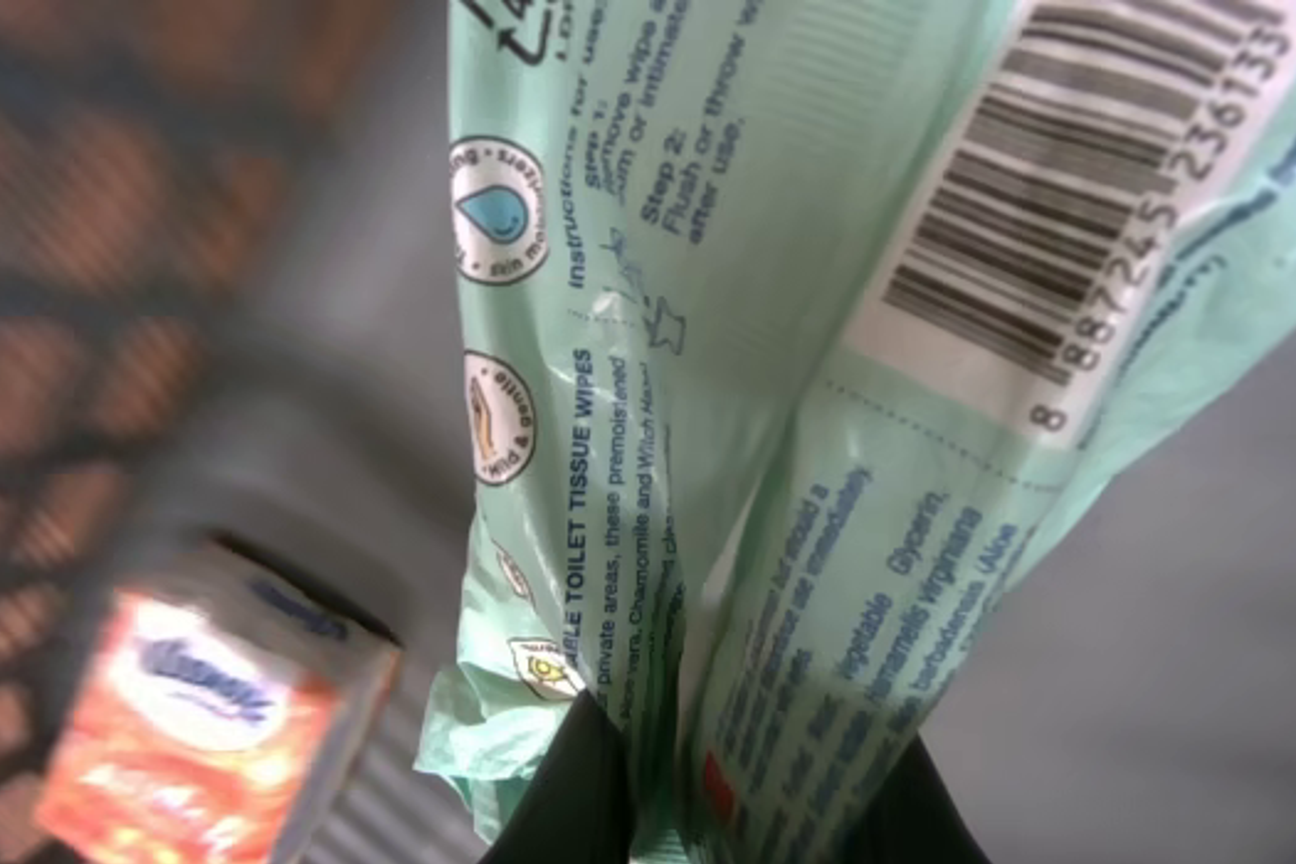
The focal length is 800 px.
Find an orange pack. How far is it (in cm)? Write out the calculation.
Location: (230, 667)
Opposite edges: (89, 671), (328, 790)
Size in the image = sqrt((328 - 89)^2 + (790 - 671)^2) = 267 px
Actual size: about 5.3 cm
Distance = focal length * actual size / size in the image = 800 * 5.3 / 267 = 15.9 cm
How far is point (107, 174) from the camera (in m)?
0.12
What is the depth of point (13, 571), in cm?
15.4
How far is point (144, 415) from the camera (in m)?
0.15
